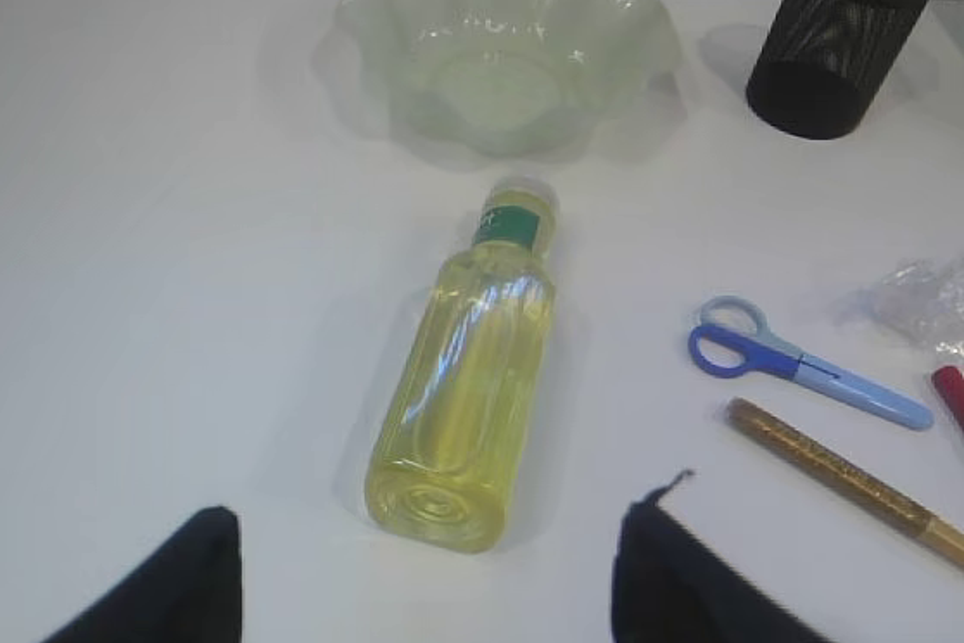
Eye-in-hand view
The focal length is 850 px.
Prompt: Report the depth value at the yellow bottle. A rough figure will do.
Response: 37 centimetres from the camera.

Prompt: Do you know how wide the yellow bottle is? A rough figure will do.
Response: It's about 6 centimetres across.

Prompt: What distance separates the plate from the camera? A rough figure will do.
Response: The camera is 61 centimetres from the plate.

